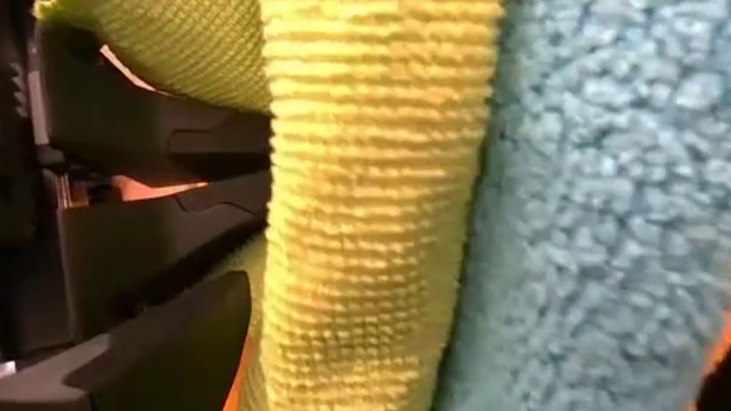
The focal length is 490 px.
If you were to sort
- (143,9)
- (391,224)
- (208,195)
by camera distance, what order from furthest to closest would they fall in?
(208,195) → (143,9) → (391,224)

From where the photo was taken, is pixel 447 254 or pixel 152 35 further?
pixel 152 35

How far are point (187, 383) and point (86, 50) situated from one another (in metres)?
0.081

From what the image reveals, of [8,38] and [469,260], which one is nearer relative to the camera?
[469,260]

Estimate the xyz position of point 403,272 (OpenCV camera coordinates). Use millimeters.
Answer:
(5, 9, 66)

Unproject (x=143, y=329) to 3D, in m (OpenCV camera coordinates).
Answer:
(-0.035, 0.019, 0.077)

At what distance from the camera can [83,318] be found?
0.345ft

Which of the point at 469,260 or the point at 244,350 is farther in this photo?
the point at 244,350

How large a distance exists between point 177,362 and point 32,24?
0.308 feet

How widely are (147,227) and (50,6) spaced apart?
0.169 feet

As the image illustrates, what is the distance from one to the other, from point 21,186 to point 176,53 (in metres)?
0.043

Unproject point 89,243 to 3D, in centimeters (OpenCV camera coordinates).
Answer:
(-6.1, 0.8, 10.9)

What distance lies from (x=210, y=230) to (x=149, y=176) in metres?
0.027

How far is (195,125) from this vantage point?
12.7 centimetres

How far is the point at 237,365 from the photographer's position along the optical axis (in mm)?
99

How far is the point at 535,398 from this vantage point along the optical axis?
0.062m

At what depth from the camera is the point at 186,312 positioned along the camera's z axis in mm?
83

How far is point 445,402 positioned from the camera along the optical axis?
0.244 feet

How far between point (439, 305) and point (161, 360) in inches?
1.65

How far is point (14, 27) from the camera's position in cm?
11.6

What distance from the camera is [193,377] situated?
8.2 cm

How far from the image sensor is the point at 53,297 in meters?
0.104

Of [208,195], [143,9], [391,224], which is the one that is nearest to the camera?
[391,224]
